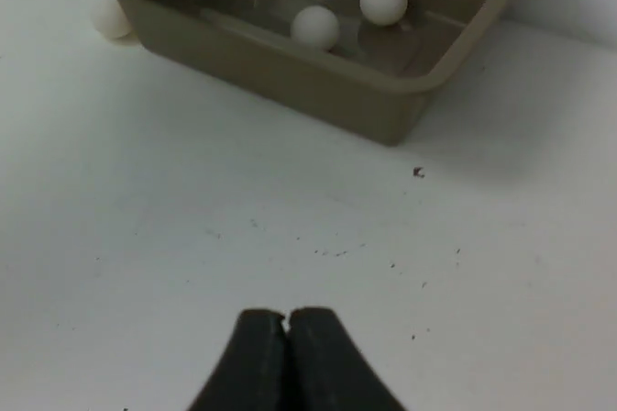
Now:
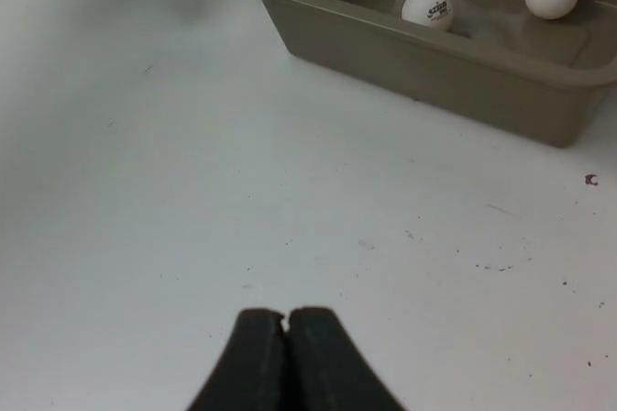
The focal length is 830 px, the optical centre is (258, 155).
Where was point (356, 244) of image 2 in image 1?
[204, 234]
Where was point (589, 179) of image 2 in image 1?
[417, 171]
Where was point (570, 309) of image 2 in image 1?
[396, 291]
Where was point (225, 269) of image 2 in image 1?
[75, 259]
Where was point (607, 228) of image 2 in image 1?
[430, 218]
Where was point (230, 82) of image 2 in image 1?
[84, 75]
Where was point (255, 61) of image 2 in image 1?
[109, 56]
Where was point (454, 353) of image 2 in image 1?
hidden
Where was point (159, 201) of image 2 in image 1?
[9, 192]
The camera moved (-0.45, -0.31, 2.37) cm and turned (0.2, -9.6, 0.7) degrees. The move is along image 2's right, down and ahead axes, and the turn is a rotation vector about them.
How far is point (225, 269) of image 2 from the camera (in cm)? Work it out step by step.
Match in image 1: (75, 259)
Lens distortion: small
Without the rotation = (75, 259) rotated by (-0.2, 9.6, -0.7) degrees = (218, 261)
Parallax in y = 261 - 269 = -8 px, too small to triangulate
Depth ≈ 55.2 cm
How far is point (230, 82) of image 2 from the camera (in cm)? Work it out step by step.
Match in image 1: (84, 75)
Lens distortion: small
Without the rotation = (84, 75) rotated by (-0.2, 9.6, -0.7) degrees = (225, 81)
Parallax in x = 225 - 230 = -5 px, too small to triangulate
Depth ≈ 68.5 cm
